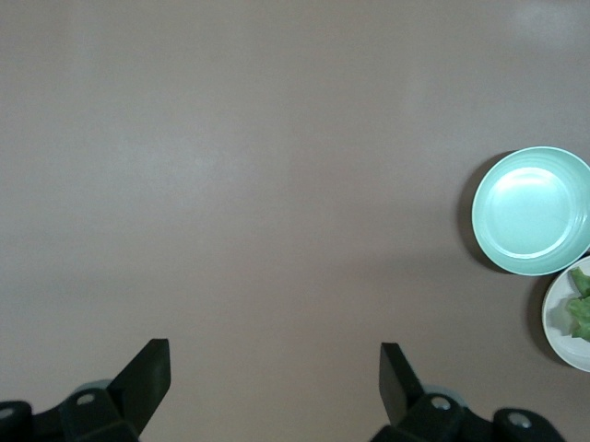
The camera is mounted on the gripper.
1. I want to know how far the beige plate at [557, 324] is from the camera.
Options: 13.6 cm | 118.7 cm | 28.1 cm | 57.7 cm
57.7 cm
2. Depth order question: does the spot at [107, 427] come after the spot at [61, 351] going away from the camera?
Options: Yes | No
No
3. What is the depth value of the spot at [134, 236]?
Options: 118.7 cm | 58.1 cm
58.1 cm
